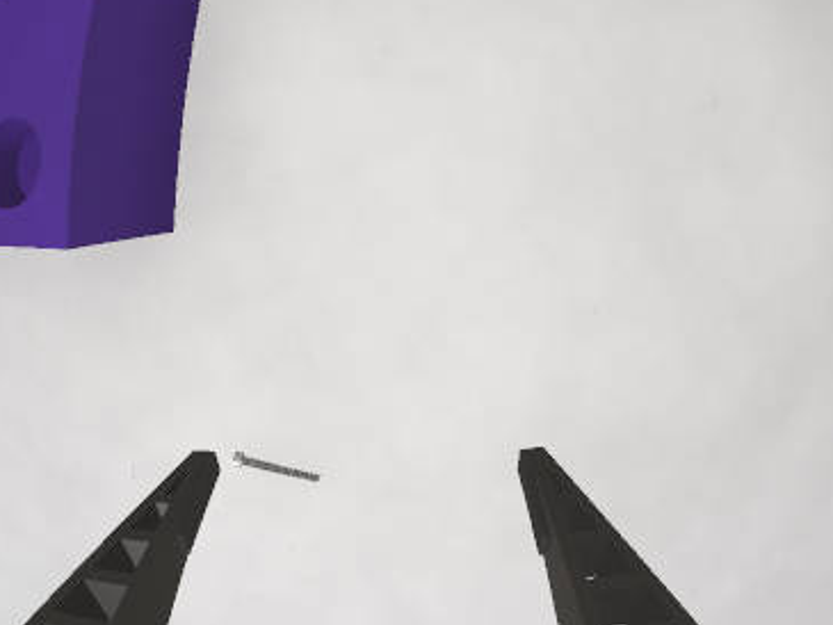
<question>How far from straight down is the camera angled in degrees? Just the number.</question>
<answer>11</answer>
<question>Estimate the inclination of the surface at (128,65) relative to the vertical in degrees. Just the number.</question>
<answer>0</answer>
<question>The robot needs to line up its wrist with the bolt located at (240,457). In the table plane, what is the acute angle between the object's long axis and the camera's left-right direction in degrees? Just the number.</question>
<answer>13</answer>
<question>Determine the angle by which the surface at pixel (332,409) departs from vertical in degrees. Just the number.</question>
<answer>90</answer>
